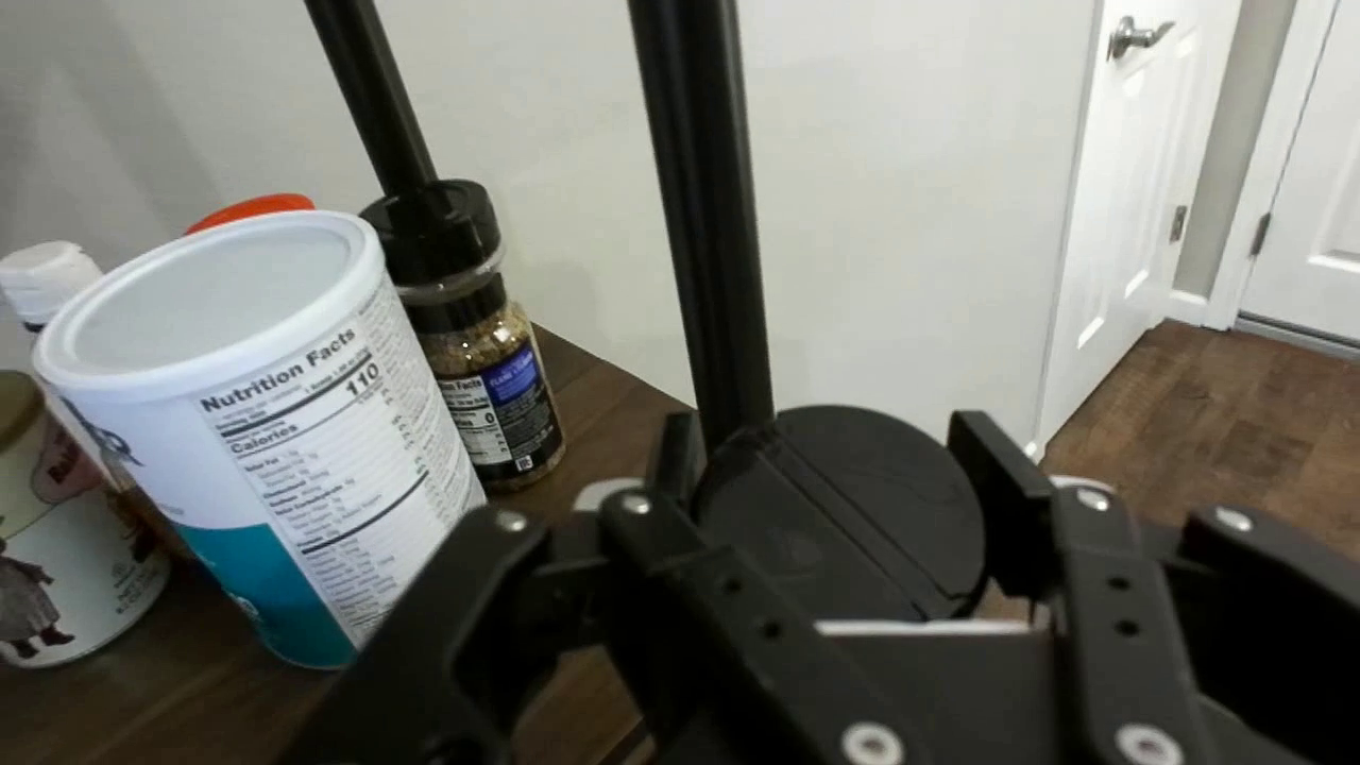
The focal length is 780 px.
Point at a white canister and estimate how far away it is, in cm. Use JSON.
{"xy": [228, 359], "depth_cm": 21.3}
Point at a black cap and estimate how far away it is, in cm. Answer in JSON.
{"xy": [437, 226], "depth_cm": 28.8}
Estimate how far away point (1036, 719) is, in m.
0.082
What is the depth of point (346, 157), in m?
0.528
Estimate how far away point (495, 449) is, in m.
0.343
